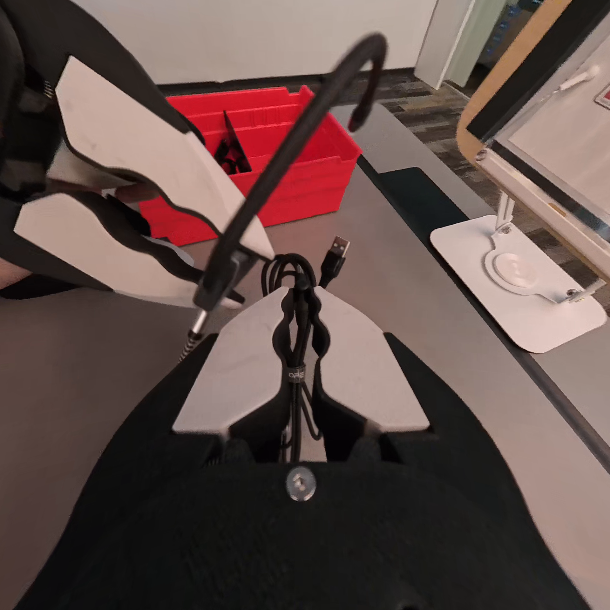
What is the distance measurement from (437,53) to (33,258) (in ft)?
12.07

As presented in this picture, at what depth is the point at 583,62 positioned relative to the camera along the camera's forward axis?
23.1 cm

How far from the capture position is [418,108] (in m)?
2.36

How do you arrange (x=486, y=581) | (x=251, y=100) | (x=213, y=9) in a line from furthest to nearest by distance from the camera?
1. (x=213, y=9)
2. (x=251, y=100)
3. (x=486, y=581)

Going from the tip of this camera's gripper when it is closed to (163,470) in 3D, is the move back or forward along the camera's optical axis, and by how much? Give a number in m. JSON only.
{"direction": "back", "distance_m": 0.089}

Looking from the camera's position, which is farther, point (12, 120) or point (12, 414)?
point (12, 414)

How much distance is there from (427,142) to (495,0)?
154.1 centimetres

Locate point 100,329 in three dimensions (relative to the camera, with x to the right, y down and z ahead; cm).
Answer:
(-24.0, 2.9, 30.1)

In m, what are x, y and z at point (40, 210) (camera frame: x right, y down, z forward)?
(-0.103, -0.037, 0.100)

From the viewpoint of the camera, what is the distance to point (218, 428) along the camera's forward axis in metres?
0.06

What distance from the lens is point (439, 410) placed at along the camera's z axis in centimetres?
6.8

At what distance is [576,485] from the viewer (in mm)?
253

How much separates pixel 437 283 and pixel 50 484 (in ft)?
1.57

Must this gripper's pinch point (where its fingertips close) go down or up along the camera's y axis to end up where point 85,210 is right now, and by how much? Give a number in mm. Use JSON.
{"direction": "up", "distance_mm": 30}

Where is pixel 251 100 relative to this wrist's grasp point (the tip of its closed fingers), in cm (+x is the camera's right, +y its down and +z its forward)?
(-8.7, -32.8, 27.5)

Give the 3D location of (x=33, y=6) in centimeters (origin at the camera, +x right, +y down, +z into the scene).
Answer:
(-8.5, -9.3, 8.0)

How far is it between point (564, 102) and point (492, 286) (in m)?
0.21

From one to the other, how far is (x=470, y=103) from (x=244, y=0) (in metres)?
2.65

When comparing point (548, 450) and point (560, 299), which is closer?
point (548, 450)

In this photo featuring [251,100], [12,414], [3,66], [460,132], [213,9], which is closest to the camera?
[3,66]

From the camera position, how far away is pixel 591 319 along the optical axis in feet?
1.16

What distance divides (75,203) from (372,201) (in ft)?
1.44

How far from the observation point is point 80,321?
0.999 ft

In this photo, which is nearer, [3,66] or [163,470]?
[163,470]

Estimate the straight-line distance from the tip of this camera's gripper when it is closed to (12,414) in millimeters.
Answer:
325

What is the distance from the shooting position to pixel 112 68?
86 millimetres

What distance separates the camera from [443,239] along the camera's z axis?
41.3 cm
